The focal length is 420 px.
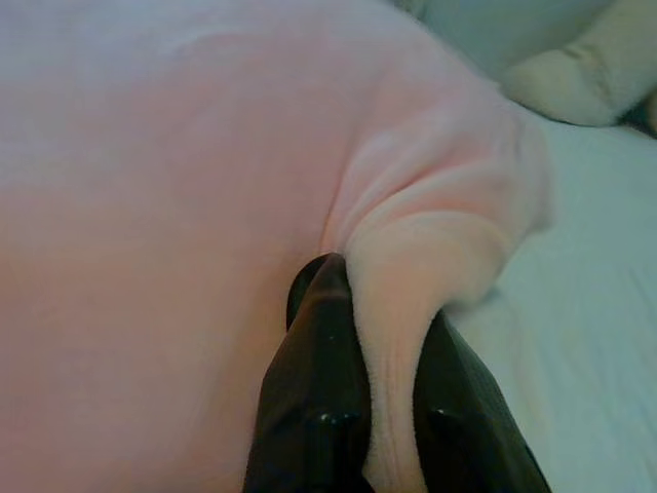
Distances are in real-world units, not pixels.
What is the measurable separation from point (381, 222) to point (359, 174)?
0.022 meters

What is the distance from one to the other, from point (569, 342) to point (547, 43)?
2.994 ft

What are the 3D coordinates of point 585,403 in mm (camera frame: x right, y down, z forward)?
(203, 123, 327)

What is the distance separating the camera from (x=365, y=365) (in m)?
0.062

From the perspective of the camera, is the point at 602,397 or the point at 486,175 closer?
the point at 486,175

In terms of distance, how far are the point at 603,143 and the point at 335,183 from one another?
2.997 feet

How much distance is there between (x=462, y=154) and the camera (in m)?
0.121

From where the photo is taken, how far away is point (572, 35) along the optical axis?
974 mm

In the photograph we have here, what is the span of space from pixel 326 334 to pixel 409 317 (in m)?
0.013

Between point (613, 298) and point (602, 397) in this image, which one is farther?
point (613, 298)

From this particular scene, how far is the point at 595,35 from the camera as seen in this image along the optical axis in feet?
2.845

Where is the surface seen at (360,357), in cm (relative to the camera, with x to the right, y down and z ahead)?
(0.5, 1.6, 6.2)

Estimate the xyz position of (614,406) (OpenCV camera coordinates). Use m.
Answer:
(0.227, 0.126, 0.330)

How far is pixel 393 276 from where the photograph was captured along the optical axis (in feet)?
0.233

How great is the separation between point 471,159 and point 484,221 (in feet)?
0.081

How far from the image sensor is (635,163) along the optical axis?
0.777 meters

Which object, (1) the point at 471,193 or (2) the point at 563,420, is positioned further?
(2) the point at 563,420

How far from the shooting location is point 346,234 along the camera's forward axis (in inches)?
4.02

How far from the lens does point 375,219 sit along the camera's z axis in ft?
0.314

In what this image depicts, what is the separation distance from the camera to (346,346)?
0.201 feet

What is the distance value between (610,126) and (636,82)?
93 millimetres

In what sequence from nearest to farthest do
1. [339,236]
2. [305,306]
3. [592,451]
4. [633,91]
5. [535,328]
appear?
[305,306] < [339,236] < [592,451] < [535,328] < [633,91]

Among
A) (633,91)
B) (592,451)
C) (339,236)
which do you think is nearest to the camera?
(339,236)
